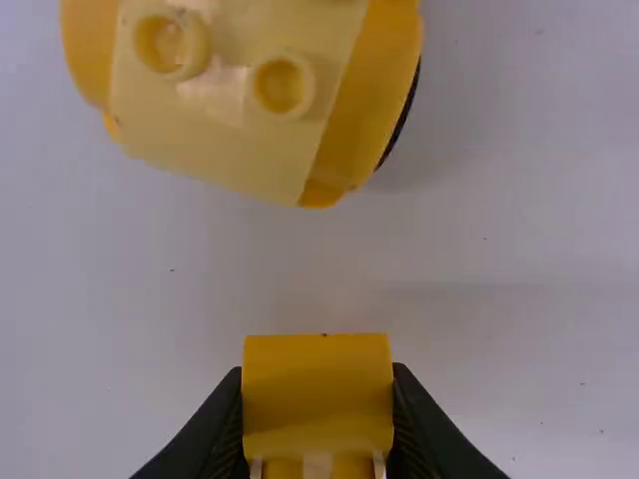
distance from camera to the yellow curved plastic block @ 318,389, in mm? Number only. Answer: 81
